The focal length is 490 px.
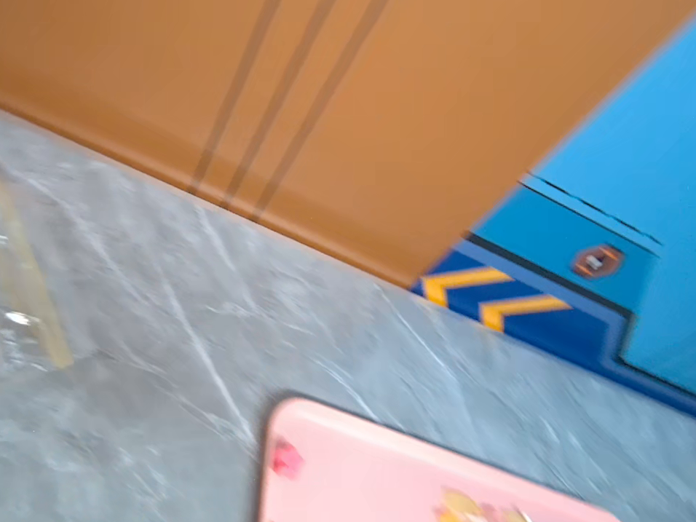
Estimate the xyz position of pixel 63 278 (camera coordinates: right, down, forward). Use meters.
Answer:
(-0.219, 0.011, 0.339)

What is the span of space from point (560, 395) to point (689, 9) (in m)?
0.359

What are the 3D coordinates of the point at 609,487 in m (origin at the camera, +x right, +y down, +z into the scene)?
(0.256, 0.220, 0.566)

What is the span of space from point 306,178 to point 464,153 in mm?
144

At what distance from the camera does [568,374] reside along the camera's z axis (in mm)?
655

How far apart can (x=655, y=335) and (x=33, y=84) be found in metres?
0.732

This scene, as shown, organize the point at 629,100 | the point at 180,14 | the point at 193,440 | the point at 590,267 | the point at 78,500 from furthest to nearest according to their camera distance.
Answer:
the point at 590,267 → the point at 629,100 → the point at 180,14 → the point at 193,440 → the point at 78,500

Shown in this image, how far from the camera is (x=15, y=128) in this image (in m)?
0.397

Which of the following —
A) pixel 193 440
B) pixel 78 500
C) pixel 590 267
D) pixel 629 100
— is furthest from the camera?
pixel 590 267

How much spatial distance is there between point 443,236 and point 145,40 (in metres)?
0.346

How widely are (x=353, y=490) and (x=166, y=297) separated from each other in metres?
0.207

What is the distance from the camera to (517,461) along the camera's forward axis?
0.511 meters

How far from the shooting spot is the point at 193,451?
1.055ft

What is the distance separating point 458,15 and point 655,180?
0.801 ft

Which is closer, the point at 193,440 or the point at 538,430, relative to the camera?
the point at 193,440

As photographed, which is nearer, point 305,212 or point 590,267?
point 305,212

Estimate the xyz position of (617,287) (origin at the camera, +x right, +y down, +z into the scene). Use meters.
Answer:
(0.278, 0.032, 0.624)

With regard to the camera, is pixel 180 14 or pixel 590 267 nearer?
pixel 180 14

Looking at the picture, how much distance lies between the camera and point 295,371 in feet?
1.372

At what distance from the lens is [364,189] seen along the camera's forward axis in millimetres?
519

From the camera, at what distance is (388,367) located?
0.487 metres

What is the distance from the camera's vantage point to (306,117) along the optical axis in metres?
0.461

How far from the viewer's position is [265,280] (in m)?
0.463
